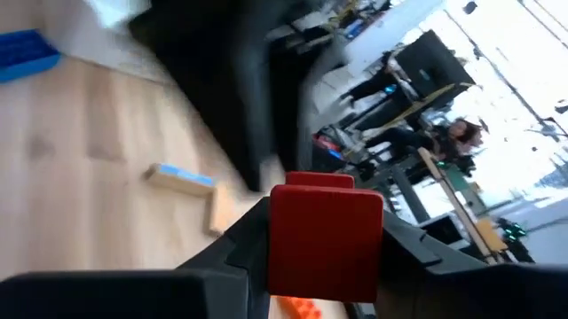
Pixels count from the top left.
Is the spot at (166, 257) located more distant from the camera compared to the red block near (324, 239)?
Yes.
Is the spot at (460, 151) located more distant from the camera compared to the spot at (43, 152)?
Yes.
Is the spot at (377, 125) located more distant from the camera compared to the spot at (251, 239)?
Yes.
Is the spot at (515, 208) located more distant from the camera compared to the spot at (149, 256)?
Yes.
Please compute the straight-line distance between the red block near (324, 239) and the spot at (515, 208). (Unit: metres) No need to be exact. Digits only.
4.28
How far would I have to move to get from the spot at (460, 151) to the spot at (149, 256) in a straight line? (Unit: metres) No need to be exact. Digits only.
3.72
